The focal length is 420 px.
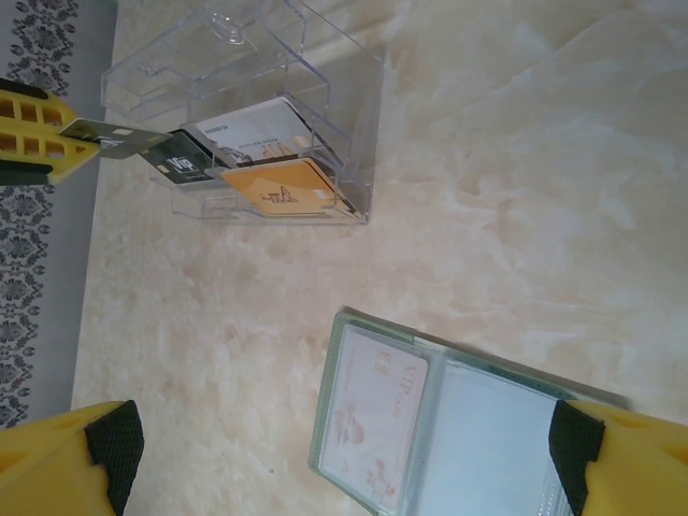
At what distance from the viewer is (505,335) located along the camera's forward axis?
200mm

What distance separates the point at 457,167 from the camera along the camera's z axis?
0.22 metres

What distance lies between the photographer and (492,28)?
8.55 inches

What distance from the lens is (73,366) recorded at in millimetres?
643

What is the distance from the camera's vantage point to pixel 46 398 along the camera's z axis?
0.62m

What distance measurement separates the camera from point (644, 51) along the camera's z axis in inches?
6.78

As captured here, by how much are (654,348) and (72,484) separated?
190 mm

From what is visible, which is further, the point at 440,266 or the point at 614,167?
the point at 440,266

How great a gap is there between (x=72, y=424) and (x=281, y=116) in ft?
0.59

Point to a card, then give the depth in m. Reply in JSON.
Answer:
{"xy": [113, 135], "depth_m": 0.276}

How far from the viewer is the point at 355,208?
0.26 meters

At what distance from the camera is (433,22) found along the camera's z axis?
0.793 feet

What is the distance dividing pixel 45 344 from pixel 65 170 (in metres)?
0.48

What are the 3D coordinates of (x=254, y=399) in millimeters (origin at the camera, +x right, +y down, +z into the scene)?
(-68, 104, 321)

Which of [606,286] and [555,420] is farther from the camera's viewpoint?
[606,286]

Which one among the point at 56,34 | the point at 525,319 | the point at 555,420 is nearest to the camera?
the point at 555,420

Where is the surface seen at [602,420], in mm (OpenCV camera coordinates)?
(48, 29, 78)

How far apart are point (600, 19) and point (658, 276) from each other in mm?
115
